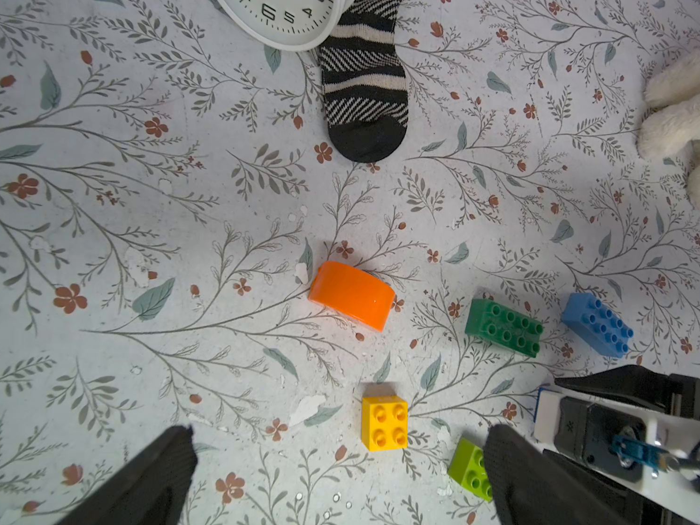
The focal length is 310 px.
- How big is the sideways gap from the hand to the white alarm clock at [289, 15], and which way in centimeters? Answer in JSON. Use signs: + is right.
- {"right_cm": -4.3}
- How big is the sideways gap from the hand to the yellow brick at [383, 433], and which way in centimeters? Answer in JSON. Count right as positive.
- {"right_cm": 2.7}
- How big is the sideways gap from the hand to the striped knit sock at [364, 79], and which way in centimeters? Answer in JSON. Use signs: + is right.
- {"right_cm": 1.5}
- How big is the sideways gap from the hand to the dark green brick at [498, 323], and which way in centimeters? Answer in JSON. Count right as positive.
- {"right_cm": 13.2}
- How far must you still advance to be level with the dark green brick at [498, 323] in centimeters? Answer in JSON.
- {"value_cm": 16.1}
